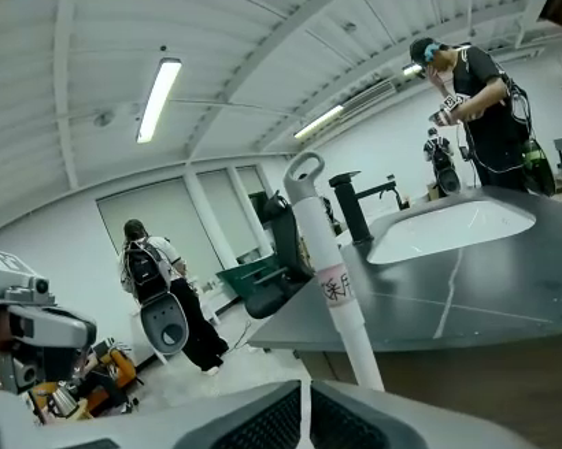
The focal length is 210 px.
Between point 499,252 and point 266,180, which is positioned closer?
point 499,252

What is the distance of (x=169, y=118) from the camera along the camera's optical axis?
2.650 m

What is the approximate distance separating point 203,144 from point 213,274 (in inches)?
88.96

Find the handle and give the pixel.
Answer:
(331, 278)

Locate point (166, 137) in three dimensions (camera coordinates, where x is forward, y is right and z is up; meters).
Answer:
(3.001, -1.706, 1.357)

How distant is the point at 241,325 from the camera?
2368 millimetres

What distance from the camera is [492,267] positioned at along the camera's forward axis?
140mm

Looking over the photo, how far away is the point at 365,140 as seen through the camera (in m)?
4.409

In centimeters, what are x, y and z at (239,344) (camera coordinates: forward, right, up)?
(186.6, -45.7, -119.2)

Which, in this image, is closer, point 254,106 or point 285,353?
point 285,353

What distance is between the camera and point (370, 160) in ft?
14.636

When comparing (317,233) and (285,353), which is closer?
(317,233)

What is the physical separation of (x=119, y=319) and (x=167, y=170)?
2483 mm

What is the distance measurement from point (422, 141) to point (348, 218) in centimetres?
446.6

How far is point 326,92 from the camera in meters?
3.363

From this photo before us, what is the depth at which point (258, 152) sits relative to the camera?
4540 mm

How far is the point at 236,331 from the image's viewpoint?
2.214m

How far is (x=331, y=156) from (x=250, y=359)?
4713 mm
